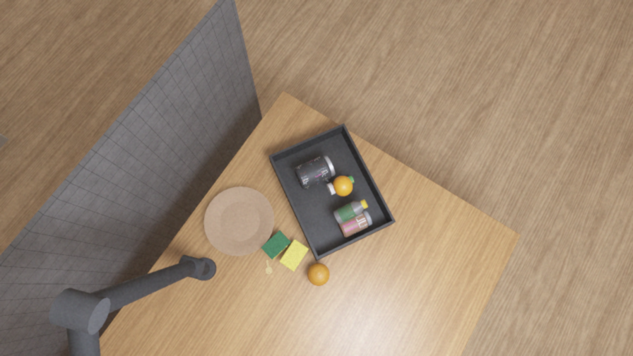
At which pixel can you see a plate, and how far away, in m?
(239, 221), 1.412 m

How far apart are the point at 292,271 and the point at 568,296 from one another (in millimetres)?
1705

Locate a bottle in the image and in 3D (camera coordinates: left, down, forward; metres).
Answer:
(350, 210), at (-0.112, 0.110, 1.324)

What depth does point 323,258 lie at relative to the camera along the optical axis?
4.571 ft

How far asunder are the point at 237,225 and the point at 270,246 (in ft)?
0.483

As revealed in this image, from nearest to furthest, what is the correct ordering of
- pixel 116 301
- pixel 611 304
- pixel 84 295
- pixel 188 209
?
pixel 84 295 < pixel 116 301 < pixel 188 209 < pixel 611 304

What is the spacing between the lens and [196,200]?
1.863 metres

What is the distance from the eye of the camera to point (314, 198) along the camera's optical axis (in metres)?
1.444

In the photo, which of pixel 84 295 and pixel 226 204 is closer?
pixel 84 295

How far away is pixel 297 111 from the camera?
1533mm

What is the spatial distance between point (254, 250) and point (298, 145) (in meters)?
0.398

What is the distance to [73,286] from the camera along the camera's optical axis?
1.304 meters

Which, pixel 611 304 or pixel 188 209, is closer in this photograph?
pixel 188 209

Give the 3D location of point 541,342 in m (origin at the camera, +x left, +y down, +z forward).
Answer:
(-1.199, 0.875, 2.115)

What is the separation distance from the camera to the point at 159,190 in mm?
1466

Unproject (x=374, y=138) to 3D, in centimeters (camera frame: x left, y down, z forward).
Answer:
(-35.0, -24.0, 238.2)

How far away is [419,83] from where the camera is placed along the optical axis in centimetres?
248.8

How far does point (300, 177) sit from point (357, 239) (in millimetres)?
286

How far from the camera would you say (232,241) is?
4.561 feet

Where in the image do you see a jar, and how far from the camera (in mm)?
[314, 171], 1377 mm
